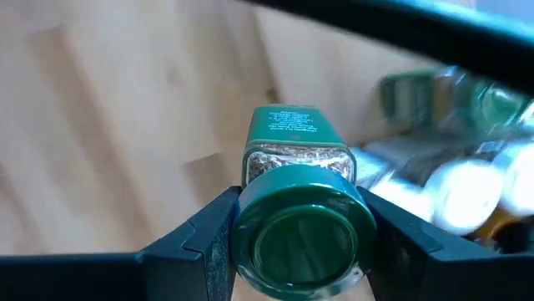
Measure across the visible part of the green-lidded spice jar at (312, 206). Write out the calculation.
Real span ≈ 3.8 cm
Endpoints: (240, 196), (372, 215)
Span in the image = √((372 − 240)² + (215 − 196)²) = 133 px
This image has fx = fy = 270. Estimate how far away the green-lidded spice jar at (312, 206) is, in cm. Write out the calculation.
Distance = focal length × real span ÷ span in the image = 270 × 3.8 ÷ 133 = 7.7 cm
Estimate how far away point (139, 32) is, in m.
0.257
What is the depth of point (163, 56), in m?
0.265
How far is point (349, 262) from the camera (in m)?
0.078
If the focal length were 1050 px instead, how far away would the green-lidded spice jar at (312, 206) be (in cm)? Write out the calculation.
Distance = focal length × real span ÷ span in the image = 1050 × 3.8 ÷ 133 = 30.0 cm
